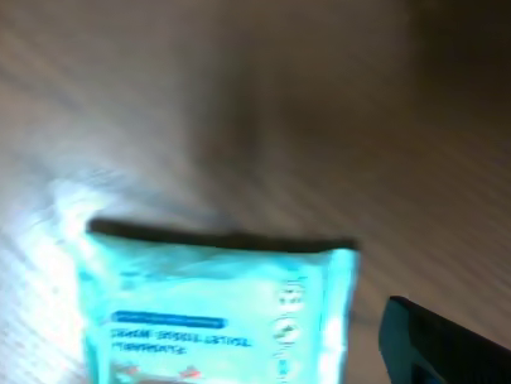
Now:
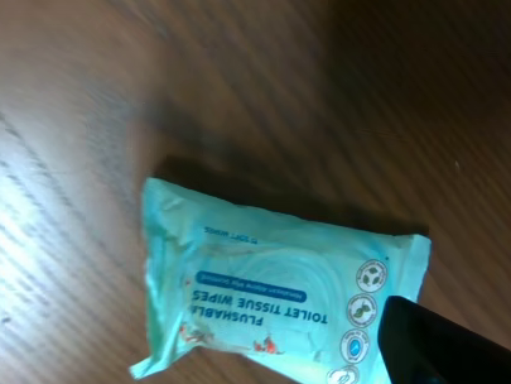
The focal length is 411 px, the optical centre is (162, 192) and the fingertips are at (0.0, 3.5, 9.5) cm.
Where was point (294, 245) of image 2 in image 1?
[205, 277]
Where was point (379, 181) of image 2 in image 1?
[295, 201]
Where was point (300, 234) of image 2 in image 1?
[211, 265]
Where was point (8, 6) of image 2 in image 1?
out of view
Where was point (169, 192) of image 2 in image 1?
[92, 241]
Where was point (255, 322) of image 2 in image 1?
[175, 352]
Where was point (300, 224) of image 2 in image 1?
[212, 255]
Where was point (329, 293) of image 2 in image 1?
[248, 317]
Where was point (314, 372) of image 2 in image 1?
out of view
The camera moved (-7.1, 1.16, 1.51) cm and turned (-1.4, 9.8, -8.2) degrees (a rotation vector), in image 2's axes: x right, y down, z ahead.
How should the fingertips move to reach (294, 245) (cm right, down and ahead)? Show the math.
Match in image 1: (205, 277)
Lens distortion: small
With the camera's turn undone = (205, 277) rotated by (1.4, -9.8, 8.2) degrees = (123, 267)
Shift in x = 123 − 294 = -171 px
Pixels from centre = 123 − 162 = -39 px
Depth = (focal length × move right − pixels from centre × move ahead) ÷ shift = (411 × (-7.1) − (-39) × 1.51) ÷ (-171) = (-2918.1 − (-58.89)) ÷ (-171) = -2859.21 ÷ (-171) = 16.7 cm
Right of the camera = (x − centre x) × depth ÷ focal length = (294 − 162) × 16.7 ÷ 411 = 5.4 cm
Down from the camera = (y − centre y) × depth ÷ focal length = (245 − 192) × 16.7 ÷ 411 = 2.2 cm
From the fingertips = (right, down, depth) − fingertips = (5.4, 2.2, 16.7) − (0.0, 3.5, 9.5) = (5.4, -1.3, 7.2) cm
Between the fingers? no
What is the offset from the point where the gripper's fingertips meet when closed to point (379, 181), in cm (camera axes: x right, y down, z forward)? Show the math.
Match in image 1: (295, 201)
Lens distortion: small
With the camera's turn undone = (295, 201) rotated by (1.4, -9.8, 8.2) degrees = (219, 204)
Shift in x = 219 − 379 = -160 px
Pixels from centre = 219 − 162 = 57 px
Depth = (focal length × move right − pixels from centre × move ahead) ÷ shift = (411 × (-7.1) − 57 × 1.51) ÷ (-160) = (-2918.1 − 86.07) ÷ (-160) = -3004.17 ÷ (-160) = 18.8 cm
Right of the camera = (x − centre x) × depth ÷ focal length = (379 − 162) × 18.8 ÷ 411 = 9.9 cm
Down from the camera = (y − centre y) × depth ÷ focal length = (181 − 192) × 18.8 ÷ 411 = -0.5 cm
From the fingertips = (right, down, depth) − fingertips = (9.9, -0.5, 18.8) − (0.0, 3.5, 9.5) = (9.9, -4.0, 9.3) cm
Between the fingers? no
